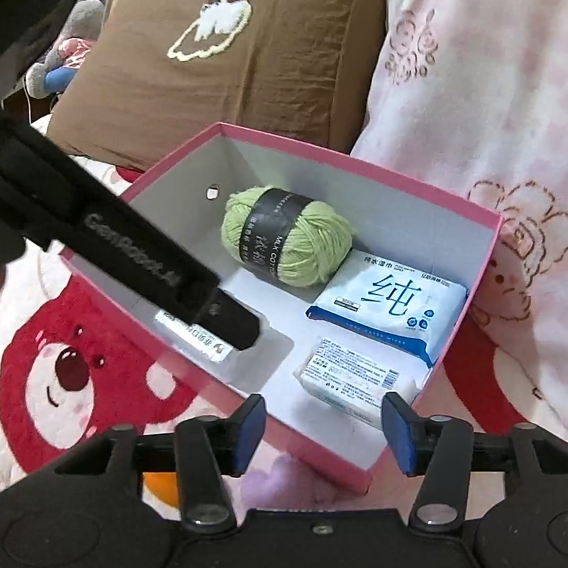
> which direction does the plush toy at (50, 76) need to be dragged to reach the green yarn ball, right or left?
Right
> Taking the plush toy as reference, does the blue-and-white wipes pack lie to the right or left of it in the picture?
Right
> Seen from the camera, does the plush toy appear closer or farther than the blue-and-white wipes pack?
Farther
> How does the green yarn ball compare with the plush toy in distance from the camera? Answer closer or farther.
Closer
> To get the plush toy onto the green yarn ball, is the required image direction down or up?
Down
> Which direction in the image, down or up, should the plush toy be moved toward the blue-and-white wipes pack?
Down
